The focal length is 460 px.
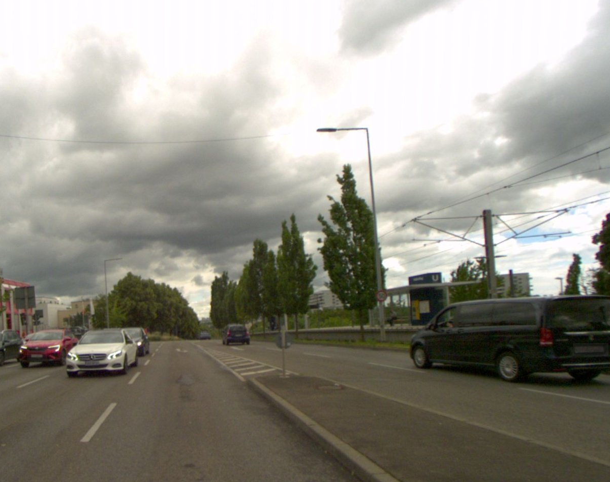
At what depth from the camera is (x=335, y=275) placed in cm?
2794

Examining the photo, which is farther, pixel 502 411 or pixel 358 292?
pixel 358 292

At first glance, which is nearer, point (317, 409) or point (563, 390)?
point (317, 409)

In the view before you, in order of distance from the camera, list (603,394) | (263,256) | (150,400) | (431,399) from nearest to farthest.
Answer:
(150,400) → (431,399) → (603,394) → (263,256)

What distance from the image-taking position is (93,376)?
13.4 meters

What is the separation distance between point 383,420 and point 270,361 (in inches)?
452

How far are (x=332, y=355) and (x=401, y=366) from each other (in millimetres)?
5196

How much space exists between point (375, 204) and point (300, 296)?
13535 mm

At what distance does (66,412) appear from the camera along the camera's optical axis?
7.68 metres

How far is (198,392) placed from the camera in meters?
10.4

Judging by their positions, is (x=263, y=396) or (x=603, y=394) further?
(x=603, y=394)

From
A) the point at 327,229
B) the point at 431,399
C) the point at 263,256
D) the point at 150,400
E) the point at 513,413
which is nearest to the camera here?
the point at 513,413

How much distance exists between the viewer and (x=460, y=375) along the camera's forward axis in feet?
43.8

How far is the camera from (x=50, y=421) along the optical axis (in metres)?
6.86

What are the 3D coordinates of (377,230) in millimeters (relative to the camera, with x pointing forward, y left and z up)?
(25801, -3299, 395)

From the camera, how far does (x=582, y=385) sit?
458 inches

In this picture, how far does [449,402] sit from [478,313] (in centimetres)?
380

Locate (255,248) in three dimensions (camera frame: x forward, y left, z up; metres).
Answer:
(49.34, 5.34, -0.81)

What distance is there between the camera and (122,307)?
227 feet

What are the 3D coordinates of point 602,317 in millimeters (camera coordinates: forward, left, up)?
(9912, -5031, -1478)

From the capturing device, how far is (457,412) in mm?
8651

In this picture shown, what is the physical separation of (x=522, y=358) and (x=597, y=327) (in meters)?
1.59

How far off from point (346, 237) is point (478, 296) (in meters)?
26.6
